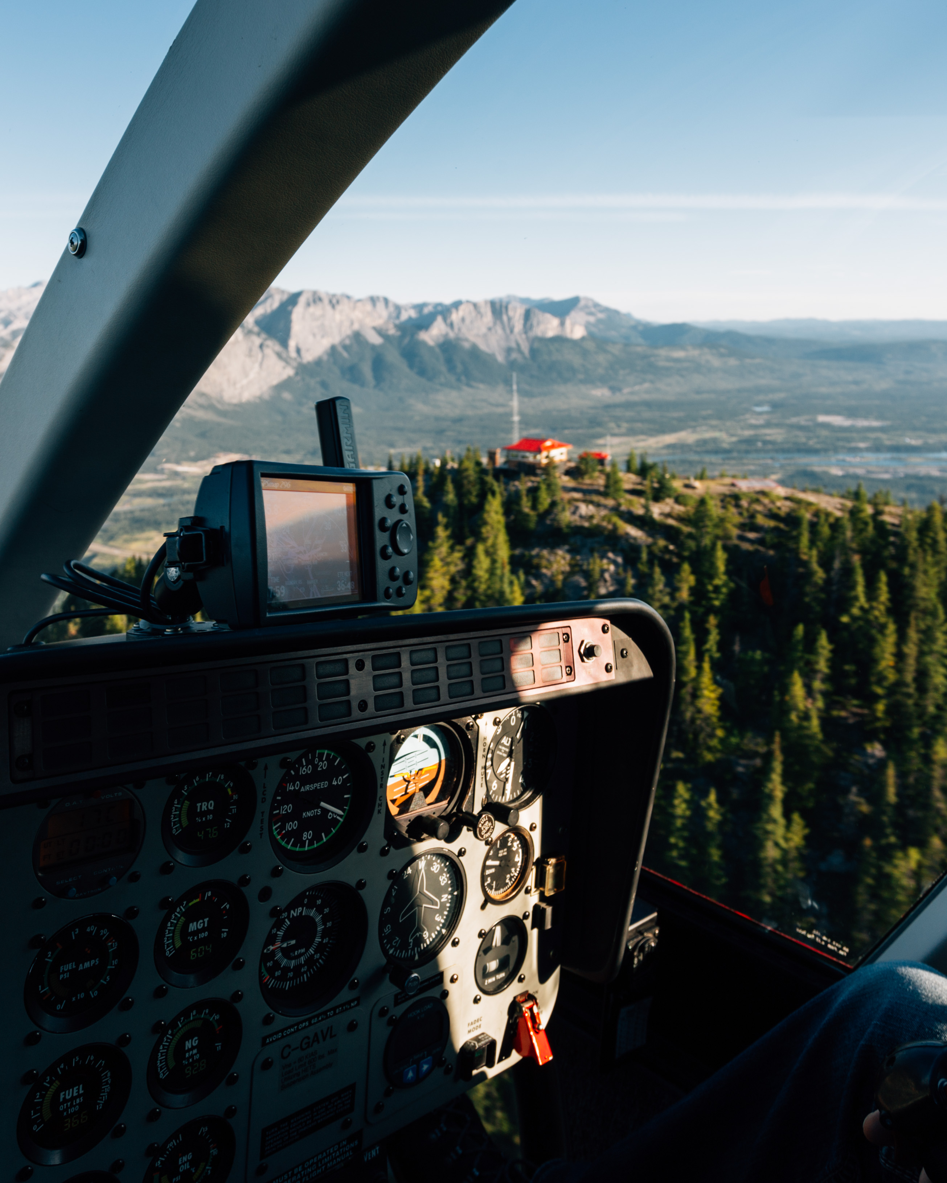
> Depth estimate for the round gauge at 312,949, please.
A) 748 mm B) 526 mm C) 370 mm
B) 526 mm
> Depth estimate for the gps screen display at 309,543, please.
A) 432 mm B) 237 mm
A) 432 mm
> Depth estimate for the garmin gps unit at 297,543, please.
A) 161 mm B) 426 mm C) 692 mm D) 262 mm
B) 426 mm
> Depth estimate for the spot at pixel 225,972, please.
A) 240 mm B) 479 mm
B) 479 mm
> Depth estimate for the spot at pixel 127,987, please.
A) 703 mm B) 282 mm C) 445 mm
C) 445 mm
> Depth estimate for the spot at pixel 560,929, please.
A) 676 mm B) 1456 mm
A) 676 mm
